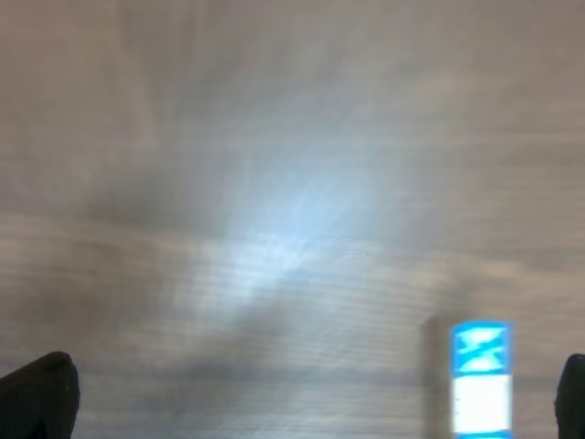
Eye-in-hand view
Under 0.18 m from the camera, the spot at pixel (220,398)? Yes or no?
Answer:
no
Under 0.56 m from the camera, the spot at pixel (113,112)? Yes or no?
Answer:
yes
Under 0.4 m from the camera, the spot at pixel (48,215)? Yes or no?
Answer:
yes
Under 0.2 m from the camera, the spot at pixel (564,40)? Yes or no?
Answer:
no
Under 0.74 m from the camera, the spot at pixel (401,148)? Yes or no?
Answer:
yes
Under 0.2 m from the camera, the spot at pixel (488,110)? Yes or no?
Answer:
no
